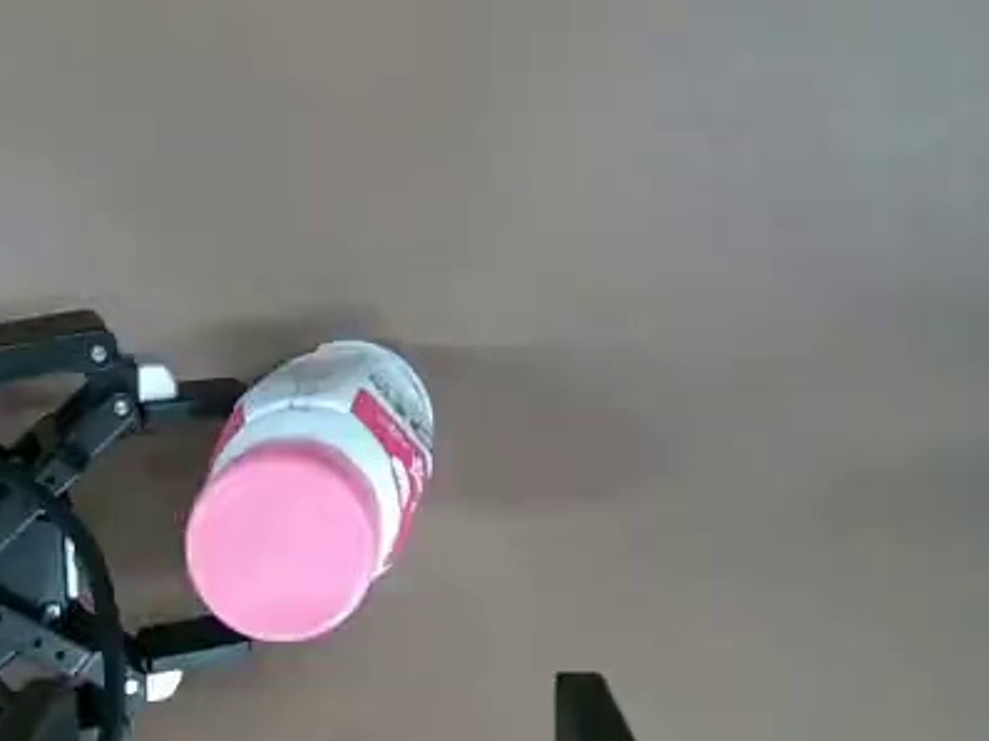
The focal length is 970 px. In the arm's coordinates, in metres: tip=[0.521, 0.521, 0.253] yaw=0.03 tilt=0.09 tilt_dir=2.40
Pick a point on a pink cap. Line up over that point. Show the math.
Pink cap: at (282, 538)
Where the gripper would land: (347, 617)
Gap right in the image ~ -0.014 m
Gap up in the image ~ 0.016 m
Image right, in the arm's axes = (cos(yaw), sin(yaw)) = (cos(0.03), sin(0.03)) = (1.000, 0.030)
Image up, in the arm's axes = (-sin(yaw), cos(yaw)) = (-0.030, 1.000)
Move = gap right * image right + gap up * image up = -0.014 * (1.000, 0.030) + 0.016 * (-0.030, 1.000) = (-0.014, 0.016) m
New position = tip + move = (0.521, 0.521) + (-0.014, 0.016) = (0.507, 0.537) m
Length of the move = sqrt((-0.014)**2 + 0.016**2) = 0.021 m
Lined up before the move (within 0.02 m)? 0.021 >= 0.02, so no
